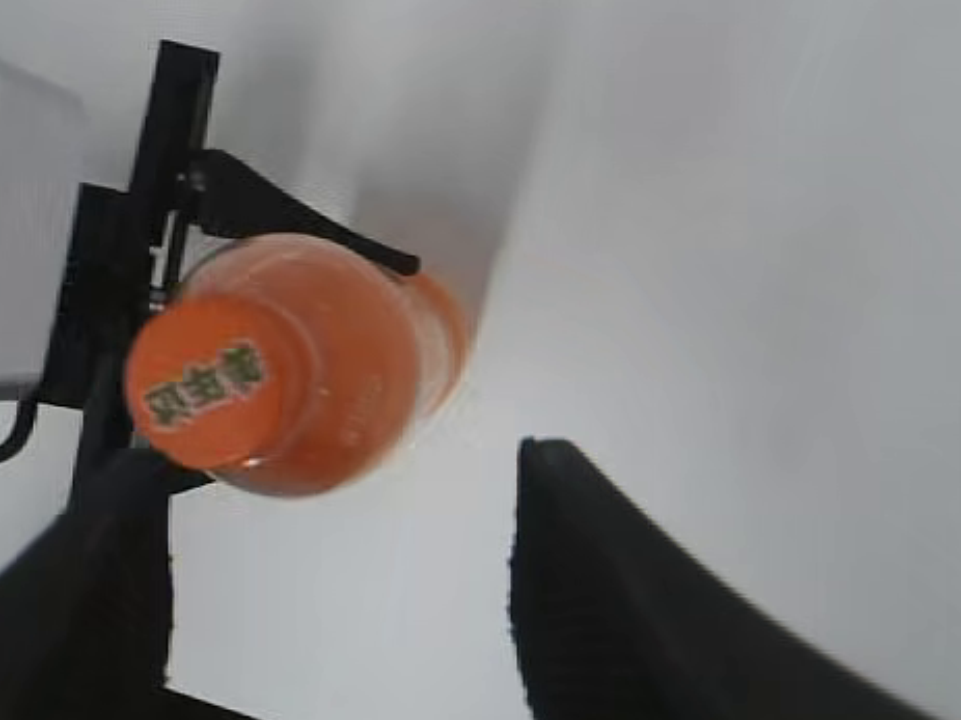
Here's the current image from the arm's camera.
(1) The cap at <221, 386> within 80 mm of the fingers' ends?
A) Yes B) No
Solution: A) Yes
